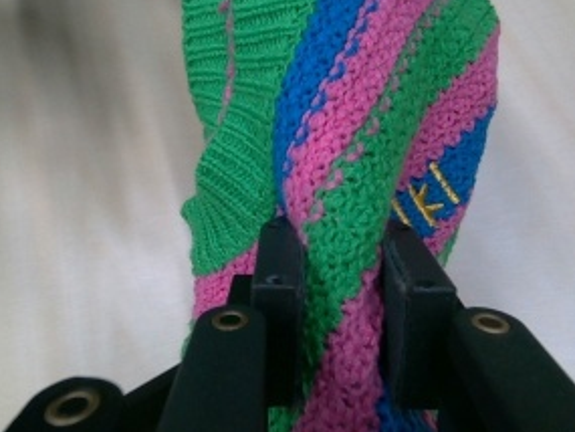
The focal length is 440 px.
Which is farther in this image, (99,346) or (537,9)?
(537,9)

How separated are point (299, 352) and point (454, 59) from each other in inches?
3.09

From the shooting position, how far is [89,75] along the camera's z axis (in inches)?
9.57

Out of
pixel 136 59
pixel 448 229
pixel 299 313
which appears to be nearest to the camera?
pixel 299 313

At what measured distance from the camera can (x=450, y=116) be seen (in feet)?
0.342

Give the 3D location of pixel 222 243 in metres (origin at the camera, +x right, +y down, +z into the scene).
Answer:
(-0.017, 0.007, 0.116)

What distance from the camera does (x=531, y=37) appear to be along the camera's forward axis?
21.0cm

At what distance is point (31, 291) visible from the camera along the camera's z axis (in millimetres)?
204

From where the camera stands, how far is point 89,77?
243 millimetres

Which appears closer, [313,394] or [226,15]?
[313,394]

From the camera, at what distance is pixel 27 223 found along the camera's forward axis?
21.7cm

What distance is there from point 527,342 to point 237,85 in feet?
0.288

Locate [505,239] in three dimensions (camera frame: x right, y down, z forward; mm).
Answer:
(90, 10, 180)

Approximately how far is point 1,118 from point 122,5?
94 millimetres

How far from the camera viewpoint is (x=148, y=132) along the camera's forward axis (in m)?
0.224

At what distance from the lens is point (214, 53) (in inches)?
4.97

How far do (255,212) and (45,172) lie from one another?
0.167m

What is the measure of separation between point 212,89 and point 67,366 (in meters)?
0.139

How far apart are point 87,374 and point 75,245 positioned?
6.0 cm

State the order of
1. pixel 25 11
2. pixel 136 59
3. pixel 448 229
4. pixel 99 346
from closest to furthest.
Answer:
1. pixel 448 229
2. pixel 99 346
3. pixel 136 59
4. pixel 25 11

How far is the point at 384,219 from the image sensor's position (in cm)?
8.6

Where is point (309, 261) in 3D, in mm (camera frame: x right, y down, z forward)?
(4, 9, 84)

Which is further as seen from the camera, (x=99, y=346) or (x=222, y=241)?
(x=99, y=346)
